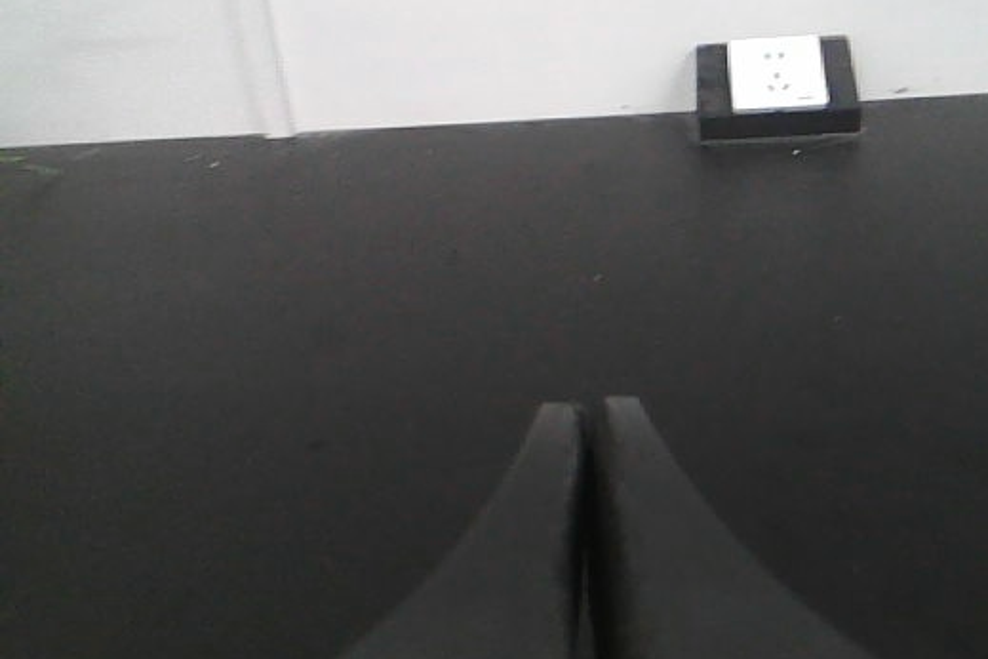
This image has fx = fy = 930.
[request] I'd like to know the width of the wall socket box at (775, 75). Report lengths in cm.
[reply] 8.7 cm.
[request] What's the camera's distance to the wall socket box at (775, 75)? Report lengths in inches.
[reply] 34.1 in.
